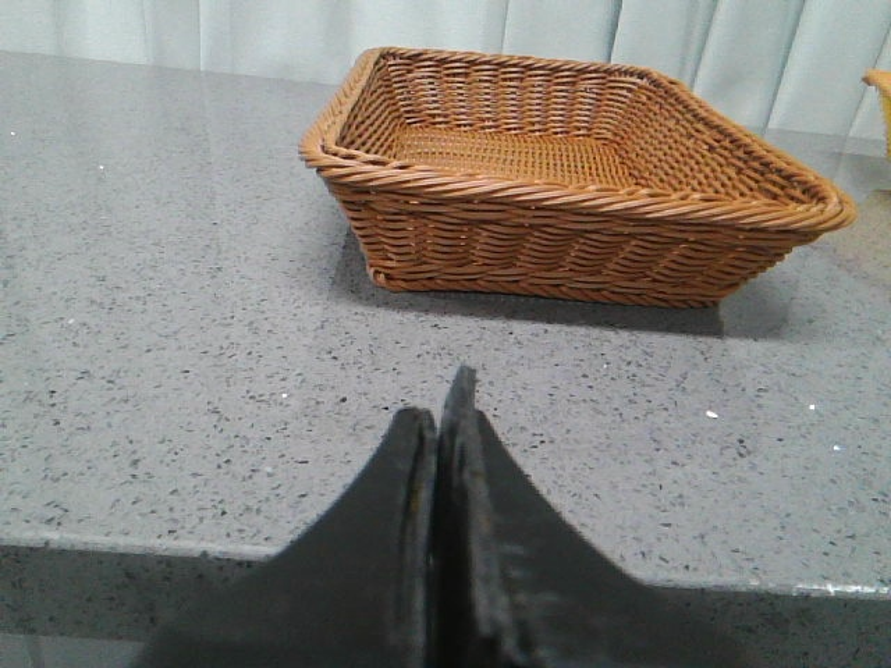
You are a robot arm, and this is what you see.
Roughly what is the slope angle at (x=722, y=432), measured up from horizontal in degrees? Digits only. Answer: 0
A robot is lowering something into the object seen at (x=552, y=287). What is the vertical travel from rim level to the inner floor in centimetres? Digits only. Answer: 6
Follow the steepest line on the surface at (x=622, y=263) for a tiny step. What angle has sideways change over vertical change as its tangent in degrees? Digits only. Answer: 31
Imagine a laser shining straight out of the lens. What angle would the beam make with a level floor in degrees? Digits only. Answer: 30
